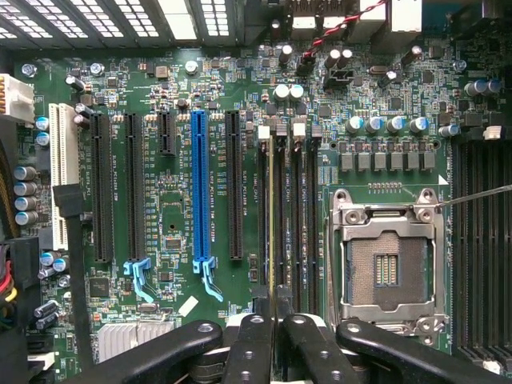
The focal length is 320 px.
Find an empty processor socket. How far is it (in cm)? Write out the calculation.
Position in the image: (389, 269)
Edges: (340, 264), (443, 260)
Span in pixels = √((443 − 340)² + (264 − 260)²) = 103 px
True span ≈ 6.8 cm
Distance = focal length × true span / span in pixels = 320 × 6.8 / 103 = 21.1 cm
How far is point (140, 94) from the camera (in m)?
0.197
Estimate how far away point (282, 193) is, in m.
0.199
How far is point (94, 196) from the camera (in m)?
0.192
